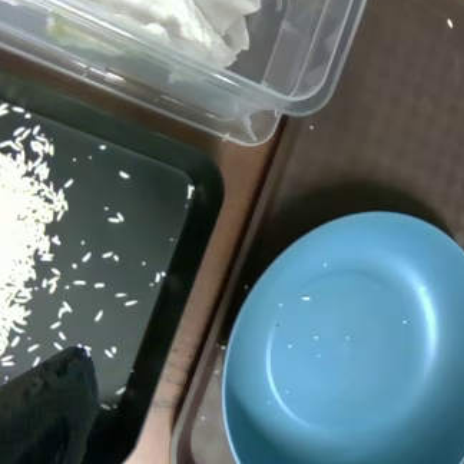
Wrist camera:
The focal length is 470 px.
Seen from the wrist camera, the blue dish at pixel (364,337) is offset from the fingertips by 5.5 centimetres right.
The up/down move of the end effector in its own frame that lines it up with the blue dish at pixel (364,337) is 16.2 centimetres down.
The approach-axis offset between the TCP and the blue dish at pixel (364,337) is 19.2 centimetres.
